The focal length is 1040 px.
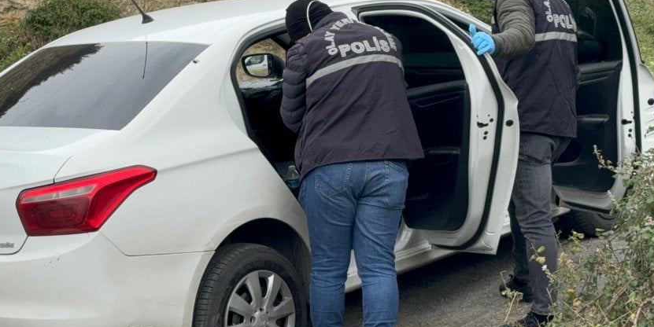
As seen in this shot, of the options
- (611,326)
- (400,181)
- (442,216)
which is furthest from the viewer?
(442,216)

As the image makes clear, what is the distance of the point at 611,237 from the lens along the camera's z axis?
4223 mm

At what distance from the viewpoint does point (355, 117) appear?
4.47 metres

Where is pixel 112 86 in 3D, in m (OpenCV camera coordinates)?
(-0.96, -0.34, 4.61)

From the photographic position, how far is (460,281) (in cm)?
620

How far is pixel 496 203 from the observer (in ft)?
16.8

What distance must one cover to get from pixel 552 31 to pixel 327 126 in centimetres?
135

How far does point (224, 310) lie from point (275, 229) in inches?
23.0

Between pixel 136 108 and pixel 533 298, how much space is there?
220 centimetres

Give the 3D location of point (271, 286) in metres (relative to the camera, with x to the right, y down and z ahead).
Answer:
(-0.25, 0.55, 4.61)

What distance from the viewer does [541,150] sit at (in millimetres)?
5140

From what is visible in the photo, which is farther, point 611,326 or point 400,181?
point 400,181

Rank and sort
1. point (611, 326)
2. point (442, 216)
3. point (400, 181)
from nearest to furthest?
1. point (611, 326)
2. point (400, 181)
3. point (442, 216)

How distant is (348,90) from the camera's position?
4.46m

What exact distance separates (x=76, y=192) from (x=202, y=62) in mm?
918

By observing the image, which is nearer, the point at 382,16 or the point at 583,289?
the point at 583,289

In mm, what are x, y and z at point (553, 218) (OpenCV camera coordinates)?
(1508, 364, 6900)

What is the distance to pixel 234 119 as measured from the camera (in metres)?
4.60

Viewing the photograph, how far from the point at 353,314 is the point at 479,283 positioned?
2.79 ft

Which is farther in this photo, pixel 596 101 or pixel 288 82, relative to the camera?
pixel 596 101

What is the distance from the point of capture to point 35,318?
3996 mm

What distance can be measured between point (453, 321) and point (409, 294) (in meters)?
0.60

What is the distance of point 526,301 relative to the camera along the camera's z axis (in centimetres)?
568
